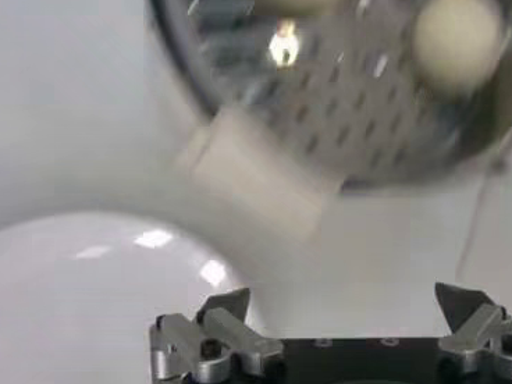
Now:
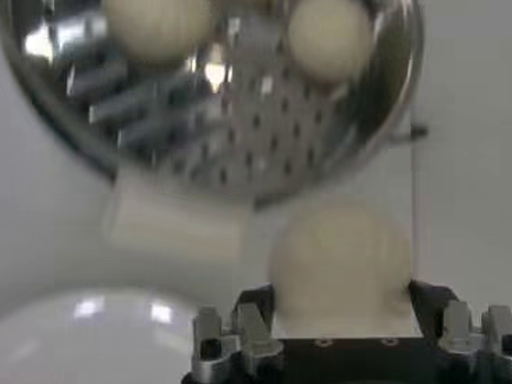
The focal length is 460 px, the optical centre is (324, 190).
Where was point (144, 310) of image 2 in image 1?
[180, 255]
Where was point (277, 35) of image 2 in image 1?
[405, 21]
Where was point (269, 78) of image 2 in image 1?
[384, 61]
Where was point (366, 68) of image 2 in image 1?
[484, 82]
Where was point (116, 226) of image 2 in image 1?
[202, 161]
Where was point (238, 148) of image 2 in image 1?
[334, 122]
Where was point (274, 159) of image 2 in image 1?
[366, 146]
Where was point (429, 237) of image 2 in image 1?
[473, 273]
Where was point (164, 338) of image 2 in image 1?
[190, 289]
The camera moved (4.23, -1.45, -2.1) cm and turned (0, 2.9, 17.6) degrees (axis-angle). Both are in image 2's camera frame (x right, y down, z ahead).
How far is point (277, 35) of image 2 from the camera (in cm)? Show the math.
In image 1: (405, 21)
Lens distortion: small
Corrected for the turn = (405, 21) rotated by (0, -2.9, -17.6) degrees = (327, 9)
Disparity in x = 327 − 277 = 50 px
Pixels from centre = 327 − 324 = 3 px
Depth = (focal length × move right − pixels from centre × move ahead) / disparity = (460 × 4.23 − 3 × (-2.1)) / 50 = (1945.8 − (-6.3)) / 50 = 1952.1 / 50 = 39.0 cm
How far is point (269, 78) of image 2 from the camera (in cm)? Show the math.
In image 1: (384, 61)
Lens distortion: small
Corrected for the turn = (384, 61) rotated by (0, -2.9, -17.6) degrees = (319, 53)
Disparity in x = 319 − 269 = 50 px
Pixels from centre = 319 − 324 = -5 px
Depth = (focal length × move right − pixels from centre × move ahead) / disparity = (460 × 4.23 − (-5) × (-2.1)) / 50 = (1945.8 − 10.5) / 50 = 1935.3 / 50 = 38.7 cm
